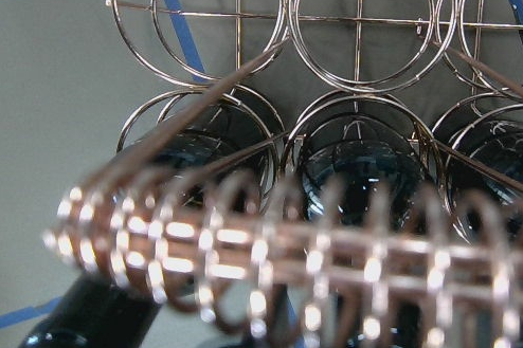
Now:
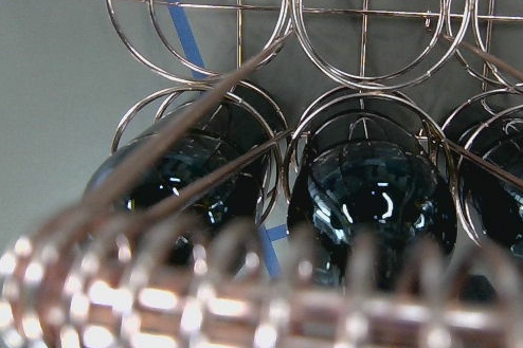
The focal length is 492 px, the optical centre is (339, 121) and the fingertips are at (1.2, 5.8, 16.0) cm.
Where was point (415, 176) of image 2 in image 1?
[404, 172]
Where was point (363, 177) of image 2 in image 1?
[355, 173]
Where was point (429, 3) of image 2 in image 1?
[420, 11]
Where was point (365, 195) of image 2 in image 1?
[357, 189]
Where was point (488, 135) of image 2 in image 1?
[474, 136]
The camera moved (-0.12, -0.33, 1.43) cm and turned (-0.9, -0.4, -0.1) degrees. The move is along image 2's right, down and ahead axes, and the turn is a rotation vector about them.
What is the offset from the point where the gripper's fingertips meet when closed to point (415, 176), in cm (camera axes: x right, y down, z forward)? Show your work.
In image 1: (404, 172)
Lens distortion: small, but the point shifts too little to triangulate reliably
Depth ≈ 19.3 cm
Right of the camera = (x − centre x) × depth / focal length = (415 − 339) × 19.3 / 492 = 3.0 cm
Down from the camera = (y − centre y) × depth / focal length = (176 − 121) × 19.3 / 492 = 2.2 cm
From the fingertips = (right, down, depth) − fingertips = (3.0, 2.2, 19.3) − (1.2, 5.8, 16.0) = (1.8, -3.6, 3.3) cm
Between the fingers? no
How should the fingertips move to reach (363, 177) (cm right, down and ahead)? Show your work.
In image 1: (355, 173)
Lens distortion: small, but the point shifts too little to triangulate reliably
Depth ≈ 19.2 cm
Right of the camera = (x − centre x) × depth / focal length = (363 − 339) × 19.2 / 492 = 0.9 cm
Down from the camera = (y − centre y) × depth / focal length = (177 − 121) × 19.2 / 492 = 2.2 cm
From the fingertips = (right, down, depth) − fingertips = (0.9, 2.2, 19.2) − (1.2, 5.8, 16.0) = (-0.3, -3.6, 3.2) cm
Between the fingers? no
